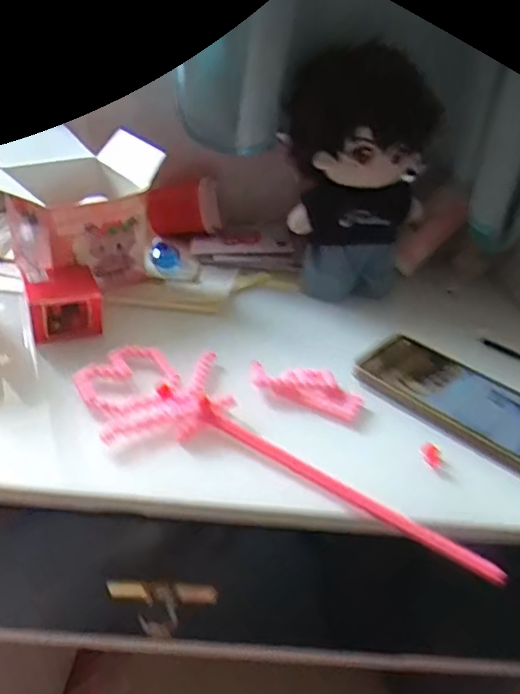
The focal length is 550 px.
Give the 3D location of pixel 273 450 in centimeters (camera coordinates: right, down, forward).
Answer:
(0.9, 6.7, 35.8)

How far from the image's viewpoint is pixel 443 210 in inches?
20.80

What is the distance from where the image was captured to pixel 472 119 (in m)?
0.475

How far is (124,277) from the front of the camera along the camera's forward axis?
509mm

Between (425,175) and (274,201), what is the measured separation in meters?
0.264

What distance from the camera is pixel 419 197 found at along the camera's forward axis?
52.8 centimetres

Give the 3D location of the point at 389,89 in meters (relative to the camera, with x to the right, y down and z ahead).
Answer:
(0.101, -0.202, 0.434)

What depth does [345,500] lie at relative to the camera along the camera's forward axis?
13.35 inches

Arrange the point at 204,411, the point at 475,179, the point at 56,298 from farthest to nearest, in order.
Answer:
the point at 475,179
the point at 56,298
the point at 204,411

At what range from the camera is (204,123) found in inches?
21.31

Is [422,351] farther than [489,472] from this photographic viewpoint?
Yes

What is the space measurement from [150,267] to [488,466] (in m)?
0.351

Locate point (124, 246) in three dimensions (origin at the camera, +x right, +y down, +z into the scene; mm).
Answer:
(-120, -89, 492)

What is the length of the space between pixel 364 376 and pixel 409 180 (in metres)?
0.193

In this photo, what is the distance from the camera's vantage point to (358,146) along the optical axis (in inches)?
18.00

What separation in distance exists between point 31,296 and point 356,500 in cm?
27.6

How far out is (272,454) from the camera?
1.171 feet

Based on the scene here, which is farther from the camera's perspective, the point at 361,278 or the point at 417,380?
the point at 361,278

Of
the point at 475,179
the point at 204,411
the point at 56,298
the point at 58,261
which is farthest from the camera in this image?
the point at 475,179

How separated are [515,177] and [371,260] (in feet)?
0.479

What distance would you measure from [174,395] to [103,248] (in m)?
0.166

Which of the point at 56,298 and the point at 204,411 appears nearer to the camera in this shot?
the point at 204,411

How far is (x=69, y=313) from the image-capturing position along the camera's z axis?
1.397 ft
